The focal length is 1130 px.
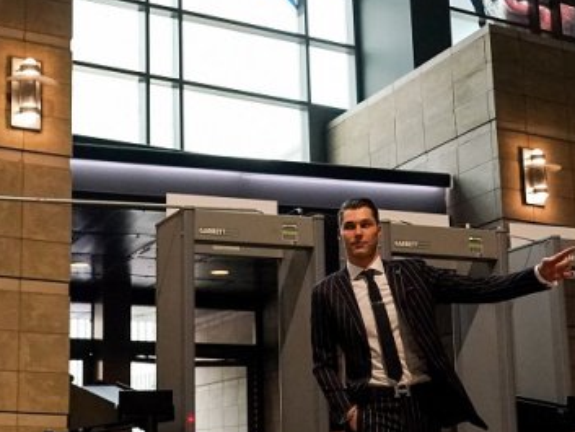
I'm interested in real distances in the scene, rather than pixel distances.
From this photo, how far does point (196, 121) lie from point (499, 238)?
25.6 ft

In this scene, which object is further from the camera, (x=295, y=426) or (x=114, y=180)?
(x=114, y=180)

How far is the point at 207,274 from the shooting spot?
43.6 feet

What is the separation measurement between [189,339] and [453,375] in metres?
1.78

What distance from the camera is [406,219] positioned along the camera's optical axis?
21.7 feet

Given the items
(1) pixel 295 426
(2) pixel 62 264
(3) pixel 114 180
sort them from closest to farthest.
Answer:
(1) pixel 295 426 → (2) pixel 62 264 → (3) pixel 114 180

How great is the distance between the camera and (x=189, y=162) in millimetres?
11343

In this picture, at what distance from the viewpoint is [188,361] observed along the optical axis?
5.69m

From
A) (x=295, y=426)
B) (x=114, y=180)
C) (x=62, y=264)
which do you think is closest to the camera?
(x=295, y=426)

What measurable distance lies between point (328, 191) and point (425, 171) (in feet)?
3.39

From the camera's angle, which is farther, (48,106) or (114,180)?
(114,180)

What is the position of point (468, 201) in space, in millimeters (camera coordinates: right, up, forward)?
(1815, 148, 11644)

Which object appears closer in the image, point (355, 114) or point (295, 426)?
point (295, 426)

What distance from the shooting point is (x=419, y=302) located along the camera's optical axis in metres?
4.41

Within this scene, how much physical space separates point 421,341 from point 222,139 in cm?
1002

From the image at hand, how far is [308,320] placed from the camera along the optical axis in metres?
6.13

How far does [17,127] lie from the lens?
8.08 metres

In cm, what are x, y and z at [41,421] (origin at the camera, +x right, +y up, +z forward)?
(-171, -143, 772)

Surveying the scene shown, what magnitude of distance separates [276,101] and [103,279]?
3.24 m

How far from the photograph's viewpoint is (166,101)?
45.6ft

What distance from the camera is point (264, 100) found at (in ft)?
47.8

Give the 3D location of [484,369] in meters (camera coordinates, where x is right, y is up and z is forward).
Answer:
(1.09, -0.86, 6.43)

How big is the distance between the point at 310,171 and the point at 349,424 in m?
7.74
